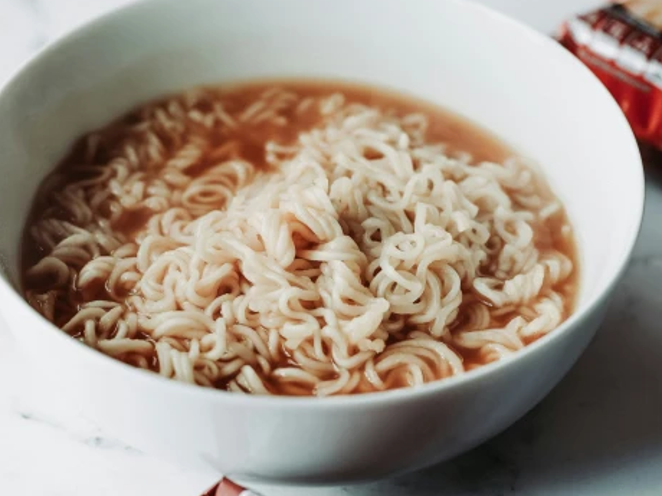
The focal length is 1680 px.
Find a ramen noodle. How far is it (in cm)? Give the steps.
Pixel: (297, 240)
Endpoints: (29, 232), (573, 249)
Apparent size = √((573 − 29)² + (249 − 232)²) = 544 px
Physical size ≈ 14.3 cm
Distance from the camera = focal length × physical size / apparent size = 1680 × 14.3 / 544 = 44.2 cm
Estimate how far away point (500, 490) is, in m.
0.42
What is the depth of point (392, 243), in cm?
43.7
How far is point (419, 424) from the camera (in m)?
0.37
